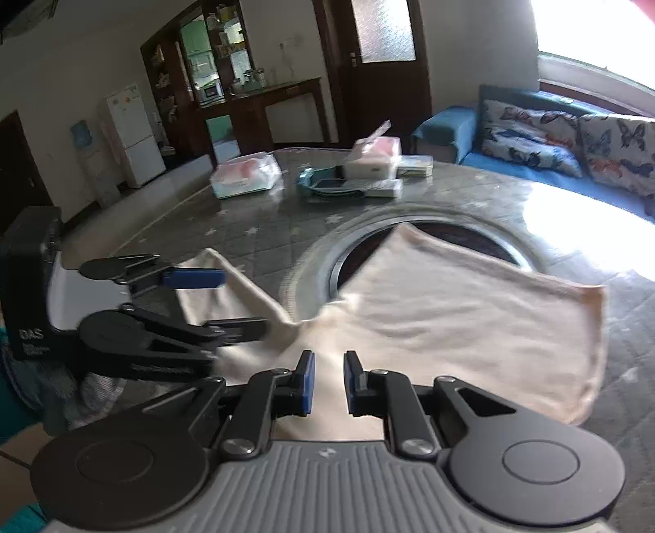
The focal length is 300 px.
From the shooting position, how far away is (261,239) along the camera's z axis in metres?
0.448

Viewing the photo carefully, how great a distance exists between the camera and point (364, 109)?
2.294 m

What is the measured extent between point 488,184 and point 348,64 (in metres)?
2.418

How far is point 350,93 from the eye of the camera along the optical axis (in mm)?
2251

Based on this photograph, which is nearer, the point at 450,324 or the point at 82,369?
the point at 82,369

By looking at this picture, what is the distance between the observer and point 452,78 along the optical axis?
1586mm

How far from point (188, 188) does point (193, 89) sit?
6.279 ft

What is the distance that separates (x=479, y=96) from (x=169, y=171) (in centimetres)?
407.9

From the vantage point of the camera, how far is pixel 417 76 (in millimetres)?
1851

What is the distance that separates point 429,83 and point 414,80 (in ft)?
0.751

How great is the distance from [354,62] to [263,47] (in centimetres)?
92.7

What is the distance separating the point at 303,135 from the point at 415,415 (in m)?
2.965

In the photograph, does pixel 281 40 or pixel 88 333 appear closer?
pixel 88 333

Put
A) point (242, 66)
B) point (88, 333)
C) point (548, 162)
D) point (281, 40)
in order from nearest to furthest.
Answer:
point (88, 333) < point (548, 162) < point (281, 40) < point (242, 66)

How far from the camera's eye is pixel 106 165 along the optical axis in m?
3.287

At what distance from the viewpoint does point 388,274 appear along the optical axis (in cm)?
34.1

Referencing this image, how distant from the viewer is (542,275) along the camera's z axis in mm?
288

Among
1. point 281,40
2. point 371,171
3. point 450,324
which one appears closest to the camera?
point 450,324

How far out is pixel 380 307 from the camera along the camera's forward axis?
0.306 meters

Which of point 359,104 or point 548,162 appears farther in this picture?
point 359,104

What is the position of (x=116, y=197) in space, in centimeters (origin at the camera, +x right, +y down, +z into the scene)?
(-306.1, -127.9, 350.9)

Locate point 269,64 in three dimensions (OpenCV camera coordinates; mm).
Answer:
(-547, -2103, 2301)

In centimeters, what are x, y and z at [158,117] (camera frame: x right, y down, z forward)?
(-264.3, -262.2, 367.5)
